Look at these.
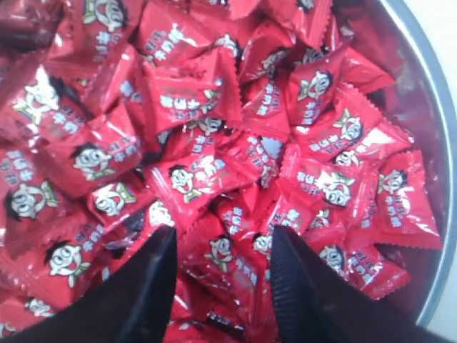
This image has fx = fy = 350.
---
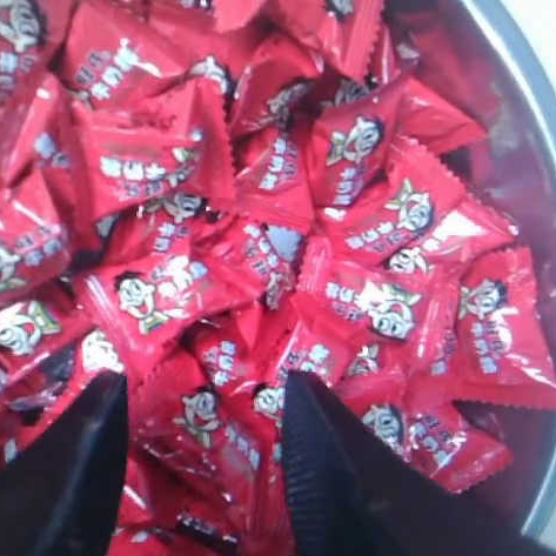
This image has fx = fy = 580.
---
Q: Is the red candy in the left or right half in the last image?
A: right
